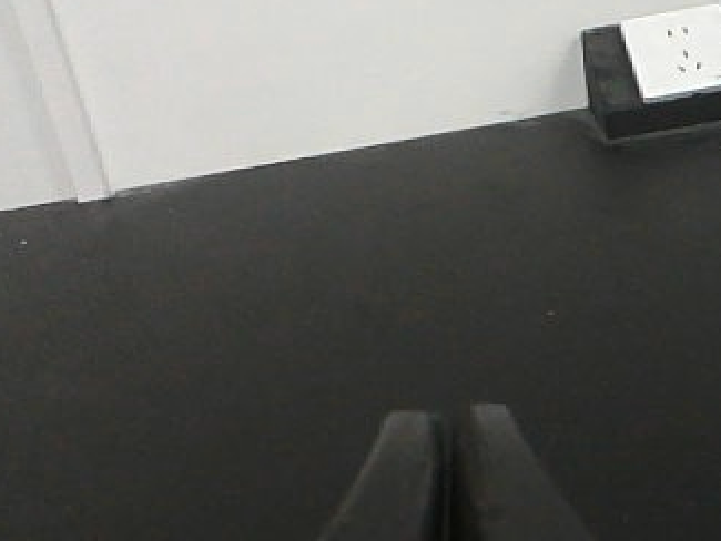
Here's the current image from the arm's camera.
Looking through the camera, the surface at column 278, row 94 is about 91 cm away.
Looking through the camera, the surface at column 520, row 220 is about 73 cm away.
Looking through the camera, the surface at column 309, row 242 is about 77 cm away.
Looking through the camera, the surface at column 593, row 176 is about 77 cm away.
Looking through the camera, the surface at column 205, row 364 is about 64 cm away.
